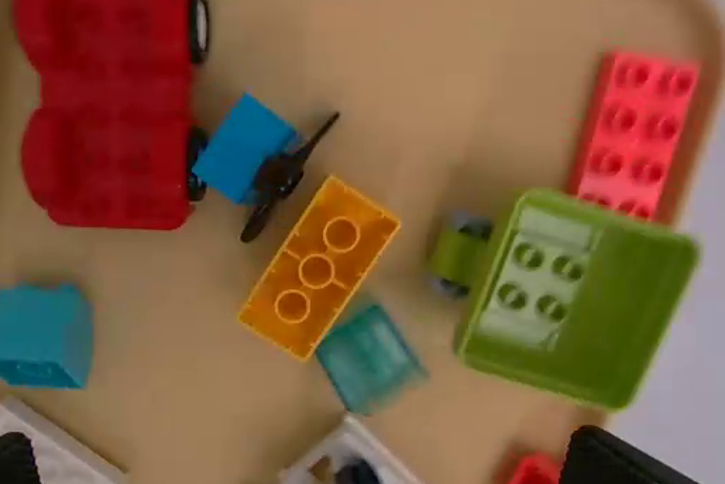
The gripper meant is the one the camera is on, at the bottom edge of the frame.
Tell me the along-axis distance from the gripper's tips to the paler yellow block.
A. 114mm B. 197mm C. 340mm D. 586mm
A
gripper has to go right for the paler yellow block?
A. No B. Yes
B
